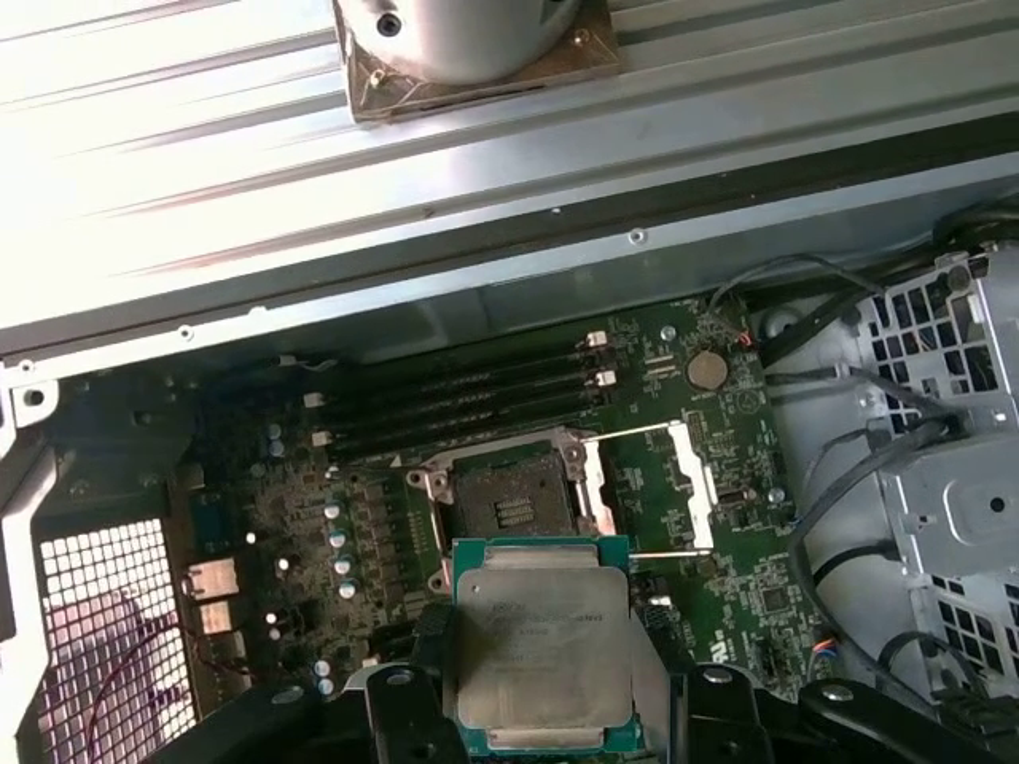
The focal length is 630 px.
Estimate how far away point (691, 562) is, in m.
0.325
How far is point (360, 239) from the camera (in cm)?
36.7
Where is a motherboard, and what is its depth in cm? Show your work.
Pixel: (405, 441)
Edge pixels: (229, 560), (790, 492)
Size in the image = √((790 - 229)² + (560 - 492)²) = 565 px
Real size ≈ 28.4 cm
Depth = focal length × real size / size in the image = 630 × 28.4 / 565 = 31.7 cm
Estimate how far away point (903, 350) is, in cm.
31.1
